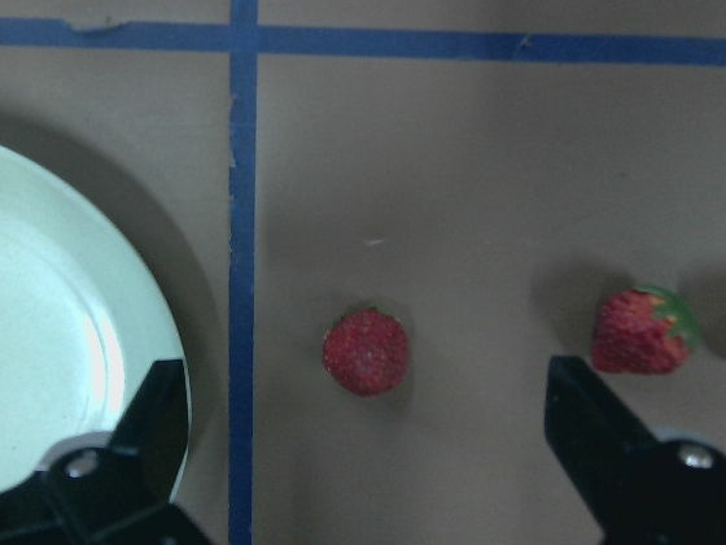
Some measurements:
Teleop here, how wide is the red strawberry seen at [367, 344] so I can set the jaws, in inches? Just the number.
1.2
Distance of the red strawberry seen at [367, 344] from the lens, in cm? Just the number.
20.9
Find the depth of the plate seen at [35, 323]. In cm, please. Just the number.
22.9
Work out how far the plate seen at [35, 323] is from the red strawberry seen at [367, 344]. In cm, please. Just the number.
12.6
